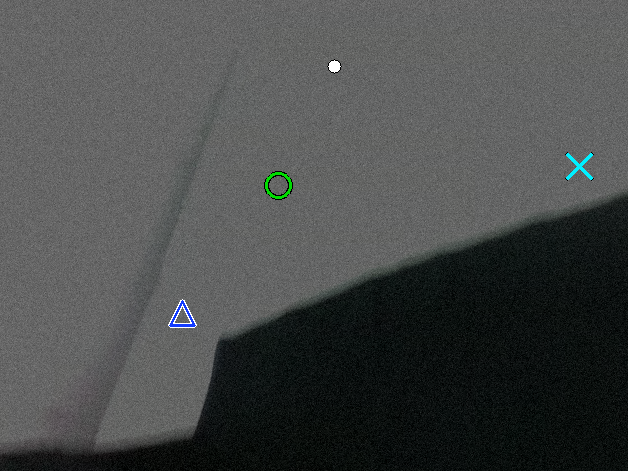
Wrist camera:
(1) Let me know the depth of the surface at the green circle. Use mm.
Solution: 735 mm
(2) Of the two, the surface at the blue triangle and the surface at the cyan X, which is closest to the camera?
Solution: the surface at the cyan X
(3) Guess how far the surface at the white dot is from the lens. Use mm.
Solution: 755 mm
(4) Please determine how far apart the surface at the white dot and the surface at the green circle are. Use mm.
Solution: 147 mm
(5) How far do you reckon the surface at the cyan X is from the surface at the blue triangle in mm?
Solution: 527 mm
